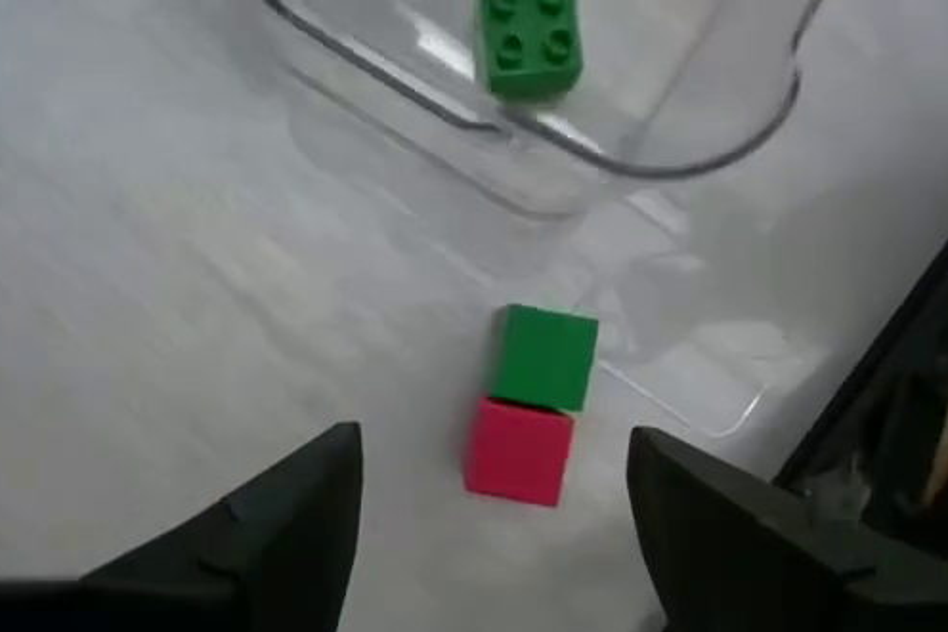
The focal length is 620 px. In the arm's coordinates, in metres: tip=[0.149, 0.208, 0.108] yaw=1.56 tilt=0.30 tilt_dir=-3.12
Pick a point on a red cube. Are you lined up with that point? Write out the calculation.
Red cube: pixel (518, 436)
Where the gripper would land: (477, 376)
Offset right in the picture ≈ 0.012 m
Offset up in the picture ≈ -0.016 m
Picture right, in the arm's axes = (cos(yaw), sin(yaw)) = (cos(1.56), sin(1.56)) = (0.011, 1.000)
Picture up, in the arm's axes = (-sin(yaw), cos(yaw)) = (-1.000, 0.011)
Move = offset right × picture right + offset up × picture up = 0.012 × (0.011, 1.000) + (-0.016) × (-1.000, 0.011) = (0.016, 0.012) m
Target = tip + move = (0.149, 0.208) + (0.016, 0.012) = (0.165, 0.220) m
Distance to move = √(0.016² + 0.012²) = 0.02000 m
Lined up (within 0.02 m)? 0.02000 ≥ 0.02, so no
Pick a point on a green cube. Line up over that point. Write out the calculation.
Green cube: pixel (545, 359)
Where the gripper would land: (477, 376)
Offset right in the picture ≈ 0.020 m
Offset up in the picture ≈ 0.009 m
Picture right, in the arm's axes = (cos(yaw), sin(yaw)) = (cos(1.56), sin(1.56)) = (0.011, 1.000)
Picture up, in the arm's axes = (-sin(yaw), cos(yaw)) = (-1.000, 0.011)
Move = offset right × picture right + offset up × picture up = 0.020 × (0.011, 1.000) + 0.009 × (-1.000, 0.011) = (-0.009, 0.020) m
Target = tip + move = (0.149, 0.208) + (-0.009, 0.020) = (0.140, 0.228) m
Distance to move = √((-0.009)² + 0.020²) = 0.022 m
Lined up already (within 0.02 m)? 0.022 ≥ 0.02, so no
